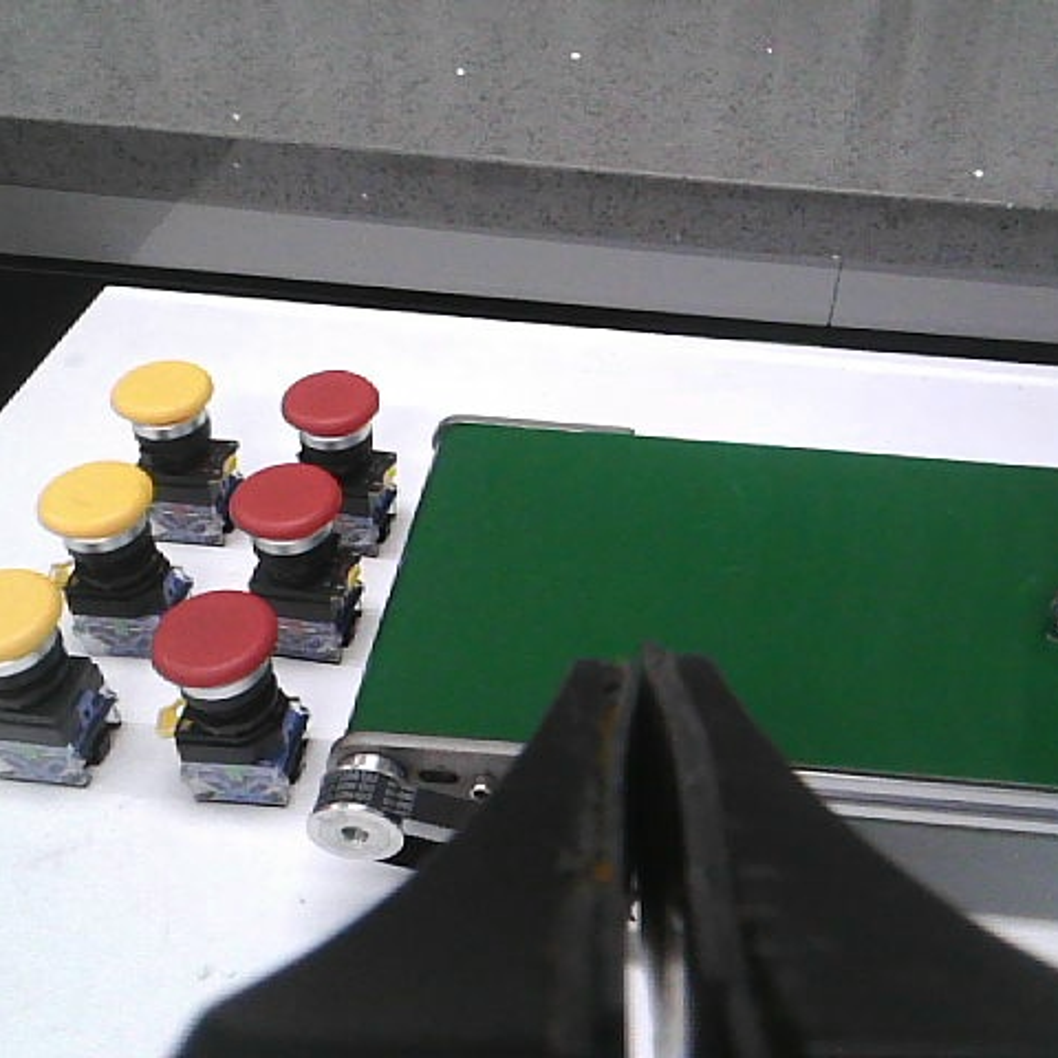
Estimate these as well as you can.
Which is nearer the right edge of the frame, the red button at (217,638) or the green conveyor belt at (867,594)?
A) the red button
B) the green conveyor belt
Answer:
B
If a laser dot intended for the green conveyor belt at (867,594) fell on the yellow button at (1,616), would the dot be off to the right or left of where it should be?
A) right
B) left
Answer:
B
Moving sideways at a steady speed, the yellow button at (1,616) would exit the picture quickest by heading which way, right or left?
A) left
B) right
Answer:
A
